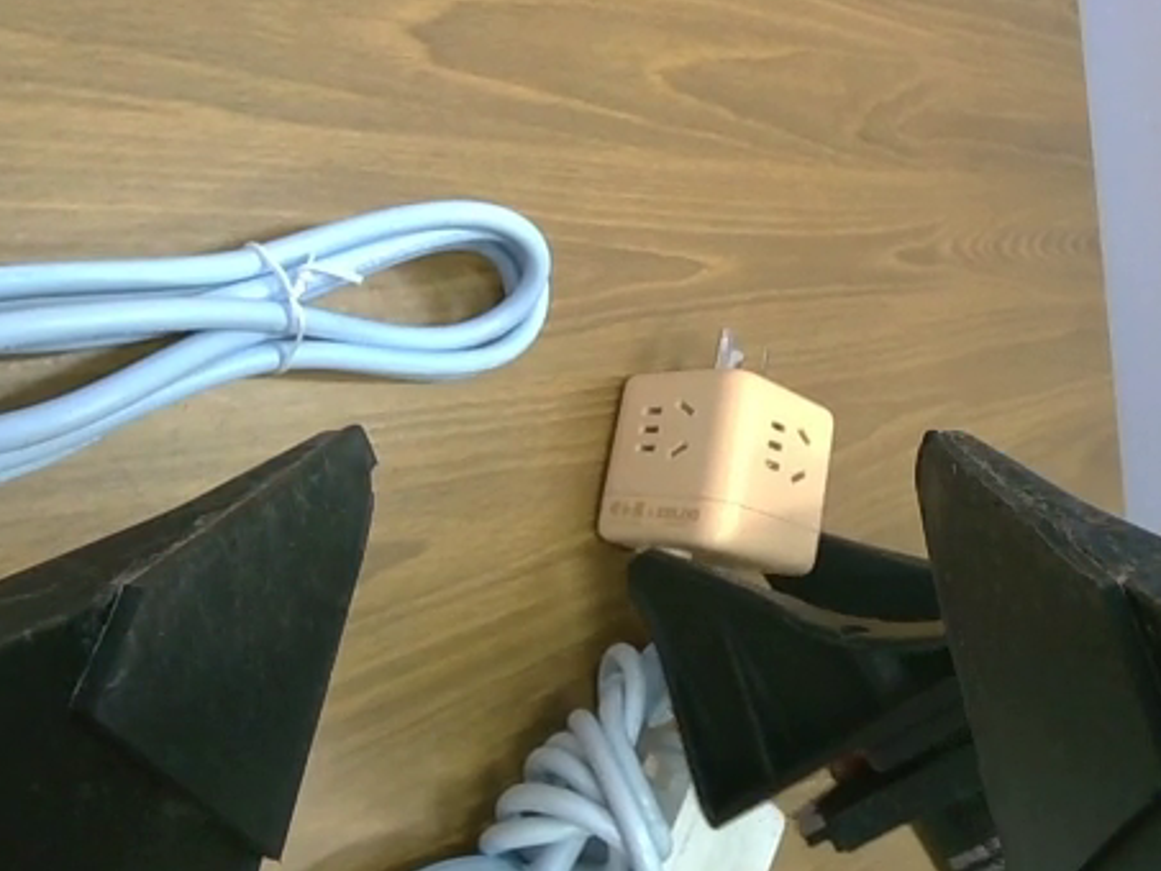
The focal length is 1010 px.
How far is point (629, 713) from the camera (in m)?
0.295
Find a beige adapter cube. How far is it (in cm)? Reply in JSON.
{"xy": [718, 462], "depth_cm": 30.6}
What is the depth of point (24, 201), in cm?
22.0
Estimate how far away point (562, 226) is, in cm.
33.6
